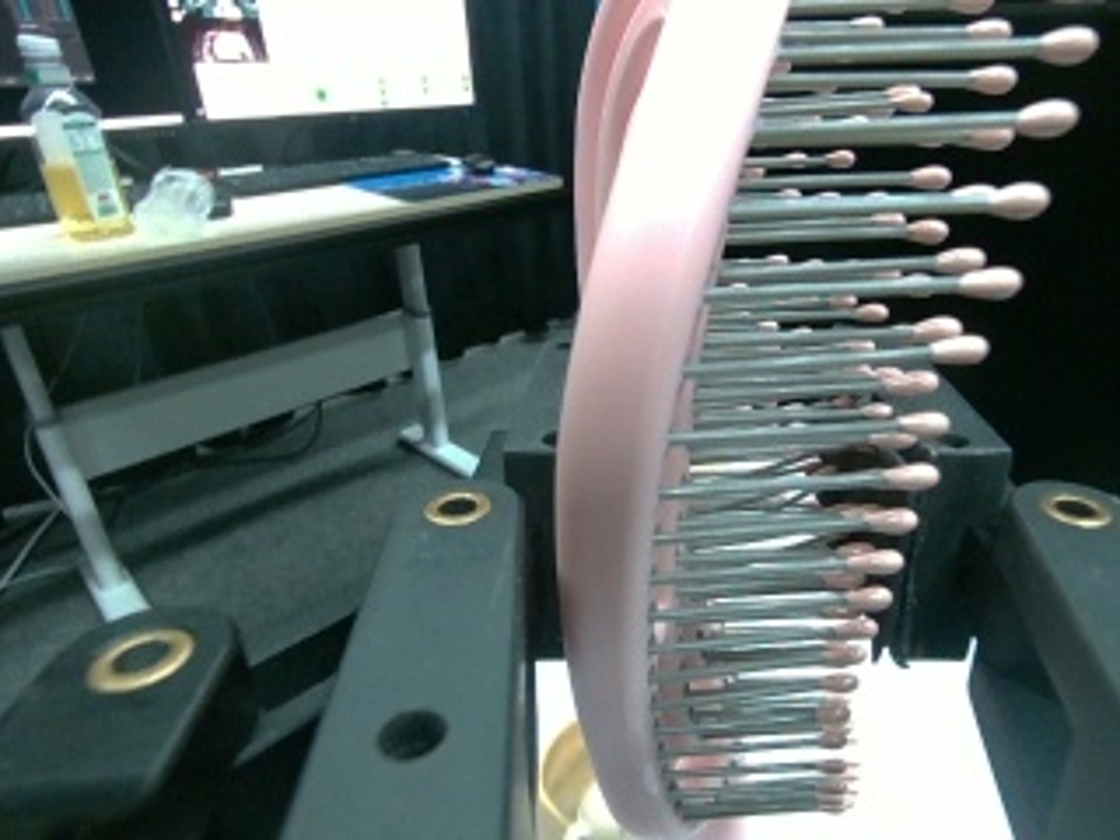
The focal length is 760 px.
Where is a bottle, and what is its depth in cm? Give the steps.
Location: (75, 166)
Endpoints: (36, 146), (99, 126)
Apparent size = sqrt((99 - 36)**2 + (146 - 126)**2) = 66 px
True size ~ 8.1 cm
Depth = focal length * true size / apparent size = 760 * 8.1 / 66 = 93.3 cm
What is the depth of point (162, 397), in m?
1.485
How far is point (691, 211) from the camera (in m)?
0.064
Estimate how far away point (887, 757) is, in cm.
38.4
